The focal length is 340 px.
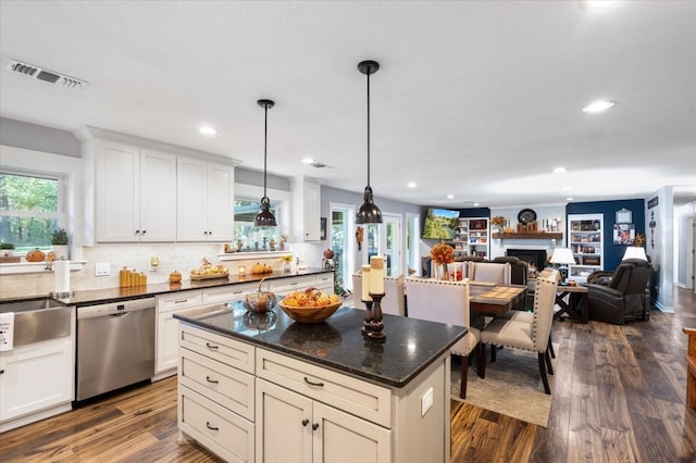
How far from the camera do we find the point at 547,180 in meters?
5.68

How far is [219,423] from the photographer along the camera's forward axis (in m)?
2.03

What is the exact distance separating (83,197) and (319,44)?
2913 millimetres

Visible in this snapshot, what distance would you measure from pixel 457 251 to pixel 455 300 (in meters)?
8.18

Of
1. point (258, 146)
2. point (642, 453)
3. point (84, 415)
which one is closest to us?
point (642, 453)

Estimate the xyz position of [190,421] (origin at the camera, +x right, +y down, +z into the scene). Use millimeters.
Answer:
(-1034, 1248, 2223)

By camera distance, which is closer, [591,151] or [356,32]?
[356,32]

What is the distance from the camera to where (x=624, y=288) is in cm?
544

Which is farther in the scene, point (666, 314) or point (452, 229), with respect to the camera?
point (452, 229)

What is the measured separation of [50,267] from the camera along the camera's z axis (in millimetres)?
3055

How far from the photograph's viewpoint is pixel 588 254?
8875 mm

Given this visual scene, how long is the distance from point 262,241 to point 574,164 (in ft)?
14.7

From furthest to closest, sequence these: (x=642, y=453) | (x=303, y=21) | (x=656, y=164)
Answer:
(x=656, y=164), (x=642, y=453), (x=303, y=21)

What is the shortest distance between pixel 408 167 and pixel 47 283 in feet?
13.7

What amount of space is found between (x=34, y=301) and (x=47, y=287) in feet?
0.86

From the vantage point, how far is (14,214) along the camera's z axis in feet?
9.87

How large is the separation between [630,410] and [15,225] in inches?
215

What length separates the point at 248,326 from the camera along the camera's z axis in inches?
80.4

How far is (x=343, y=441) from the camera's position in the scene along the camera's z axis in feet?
4.81

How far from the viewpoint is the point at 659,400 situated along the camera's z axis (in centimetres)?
288

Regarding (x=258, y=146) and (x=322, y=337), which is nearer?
(x=322, y=337)

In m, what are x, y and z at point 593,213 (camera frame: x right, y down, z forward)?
(6.41, -0.47, 8.84)

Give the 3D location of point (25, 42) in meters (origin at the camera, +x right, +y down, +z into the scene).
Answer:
(-1.69, -0.99, 1.77)
